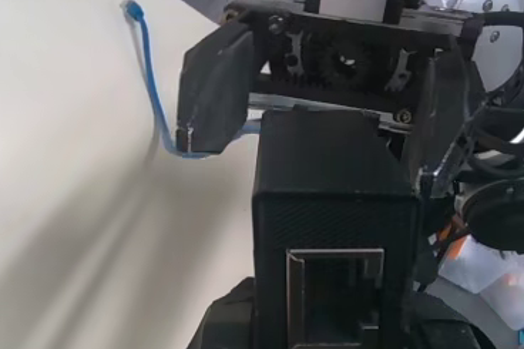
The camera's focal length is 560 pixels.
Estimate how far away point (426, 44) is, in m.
0.16
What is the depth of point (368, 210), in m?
0.07
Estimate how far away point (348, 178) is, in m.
0.07
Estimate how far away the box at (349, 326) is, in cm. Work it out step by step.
Physical size: about 2.0 cm
Opposite edges: (254, 326), (403, 326)
Size in pixels = 403 - 254 = 149 px
Distance from the camera = focal length * physical size / size in pixels = 560 * 2.0 / 149 = 7.5 cm
